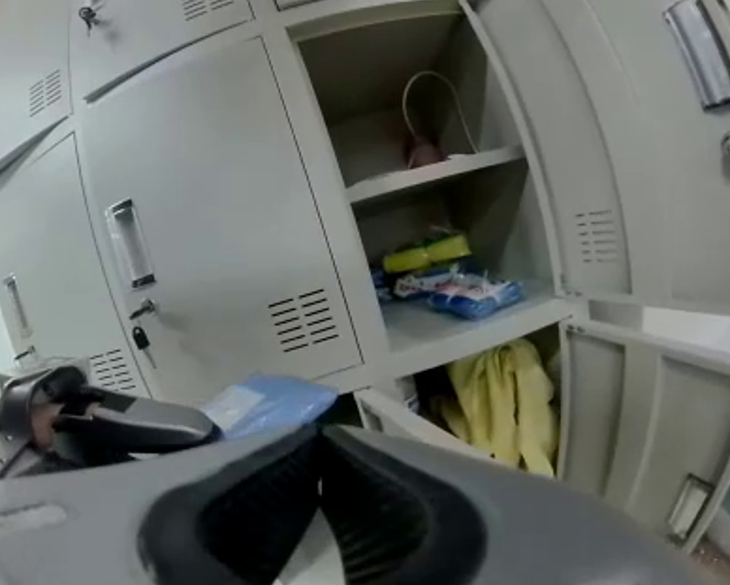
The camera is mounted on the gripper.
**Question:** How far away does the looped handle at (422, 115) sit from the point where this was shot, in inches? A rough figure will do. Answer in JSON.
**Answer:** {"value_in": 26}

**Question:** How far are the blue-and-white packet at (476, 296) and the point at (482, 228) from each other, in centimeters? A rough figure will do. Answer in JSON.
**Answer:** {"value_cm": 28}

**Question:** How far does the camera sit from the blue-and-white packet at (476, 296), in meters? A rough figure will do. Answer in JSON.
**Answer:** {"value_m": 0.39}

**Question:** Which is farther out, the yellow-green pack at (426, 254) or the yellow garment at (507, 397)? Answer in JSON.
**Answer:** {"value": "yellow-green pack"}

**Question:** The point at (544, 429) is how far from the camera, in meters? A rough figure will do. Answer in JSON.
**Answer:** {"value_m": 0.45}

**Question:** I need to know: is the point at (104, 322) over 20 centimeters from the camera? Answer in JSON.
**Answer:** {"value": true}

